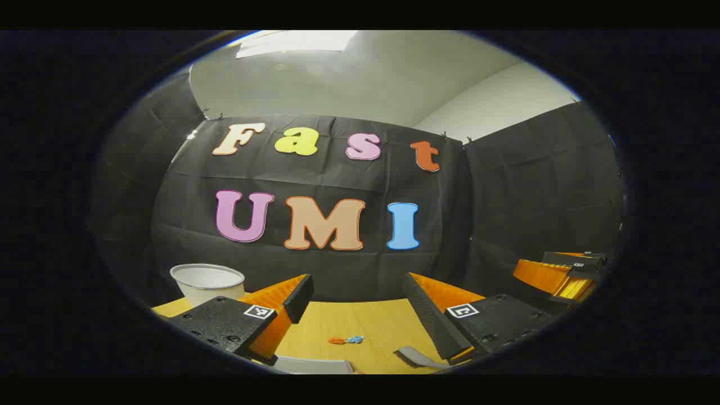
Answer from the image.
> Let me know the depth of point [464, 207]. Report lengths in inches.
29.6
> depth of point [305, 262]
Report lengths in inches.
23.0
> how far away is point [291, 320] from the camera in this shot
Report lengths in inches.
3.2
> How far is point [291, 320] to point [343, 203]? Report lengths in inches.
22.2
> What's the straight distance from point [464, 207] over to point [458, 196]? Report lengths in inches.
2.9
